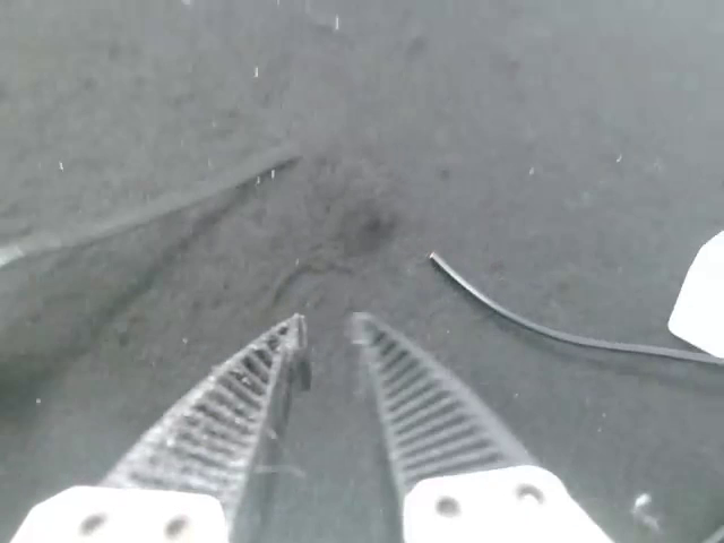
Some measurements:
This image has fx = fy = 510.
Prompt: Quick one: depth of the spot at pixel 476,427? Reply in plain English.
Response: That's 0.094 m.

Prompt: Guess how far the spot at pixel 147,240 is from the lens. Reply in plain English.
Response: 0.212 m from the camera.

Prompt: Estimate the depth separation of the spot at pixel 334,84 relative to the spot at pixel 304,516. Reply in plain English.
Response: The gap is 0.088 m.

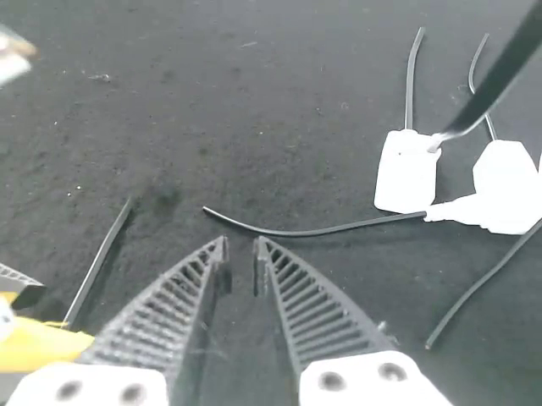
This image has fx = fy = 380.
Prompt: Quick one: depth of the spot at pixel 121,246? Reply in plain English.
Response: That's 0.214 m.

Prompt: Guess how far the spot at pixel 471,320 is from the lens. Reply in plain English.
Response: 0.186 m from the camera.

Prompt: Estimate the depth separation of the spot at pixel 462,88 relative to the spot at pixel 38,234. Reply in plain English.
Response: The gap is 0.052 m.

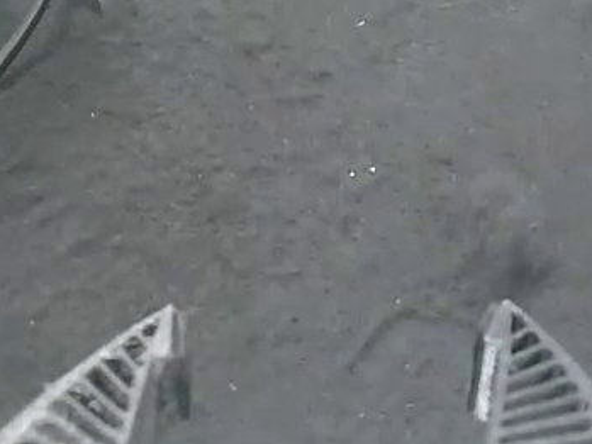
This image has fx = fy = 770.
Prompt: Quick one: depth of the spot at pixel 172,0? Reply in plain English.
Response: That's 0.277 m.

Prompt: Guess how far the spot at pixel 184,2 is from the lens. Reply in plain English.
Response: 0.277 m from the camera.

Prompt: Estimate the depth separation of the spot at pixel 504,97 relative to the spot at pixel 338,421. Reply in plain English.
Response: The gap is 0.061 m.

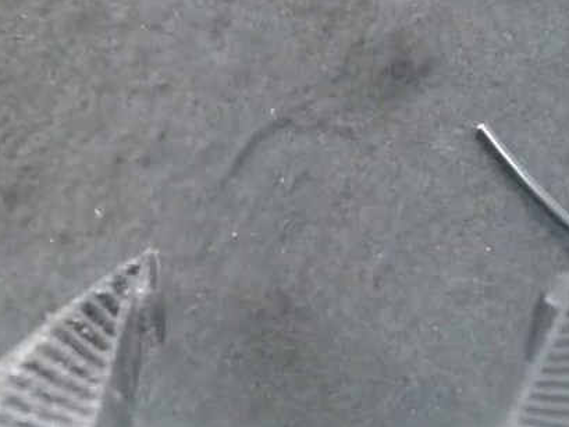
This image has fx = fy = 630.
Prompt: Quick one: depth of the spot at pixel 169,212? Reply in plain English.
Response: That's 0.161 m.

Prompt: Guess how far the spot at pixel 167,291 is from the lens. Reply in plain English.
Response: 0.157 m from the camera.

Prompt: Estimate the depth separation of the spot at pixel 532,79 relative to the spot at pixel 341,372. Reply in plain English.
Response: The gap is 0.024 m.

